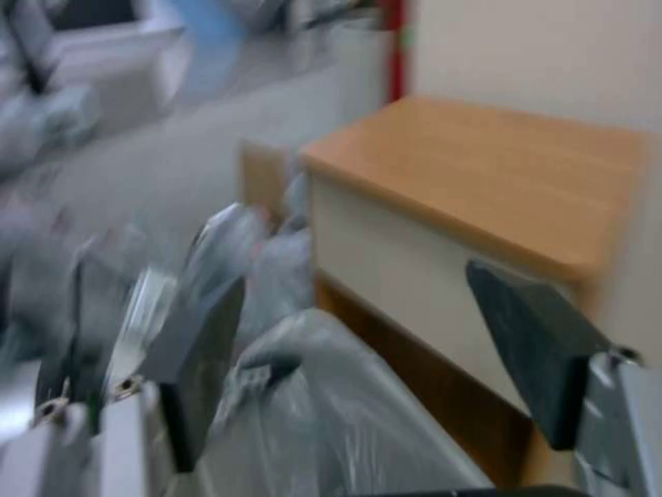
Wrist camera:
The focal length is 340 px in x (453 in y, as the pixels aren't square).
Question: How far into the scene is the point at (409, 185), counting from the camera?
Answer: 44 centimetres

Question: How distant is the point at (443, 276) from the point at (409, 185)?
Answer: 10 centimetres

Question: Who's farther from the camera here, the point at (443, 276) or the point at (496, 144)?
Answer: the point at (496, 144)

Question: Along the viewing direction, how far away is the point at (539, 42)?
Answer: 57 centimetres

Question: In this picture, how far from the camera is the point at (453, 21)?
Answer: 65 centimetres

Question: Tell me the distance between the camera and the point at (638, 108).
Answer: 52 centimetres

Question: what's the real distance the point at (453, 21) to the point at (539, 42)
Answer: 16 centimetres

